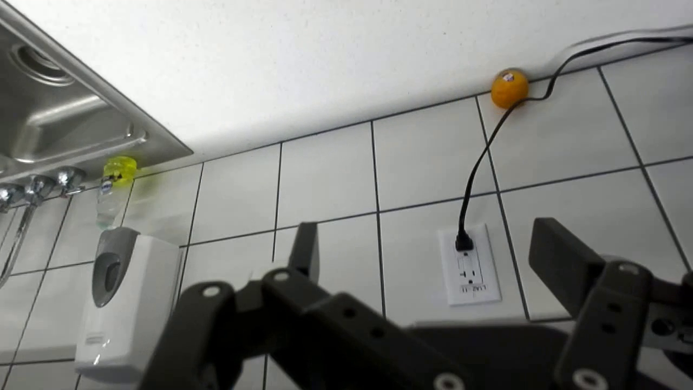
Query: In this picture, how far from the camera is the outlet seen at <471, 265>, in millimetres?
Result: 593
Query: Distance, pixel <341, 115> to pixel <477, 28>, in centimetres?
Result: 29.3
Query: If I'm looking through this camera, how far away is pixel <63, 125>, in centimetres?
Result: 86.1
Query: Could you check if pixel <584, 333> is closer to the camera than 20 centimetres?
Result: Yes
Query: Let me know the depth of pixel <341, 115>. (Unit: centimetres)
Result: 78.2
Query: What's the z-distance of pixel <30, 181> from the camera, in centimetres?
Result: 95.1
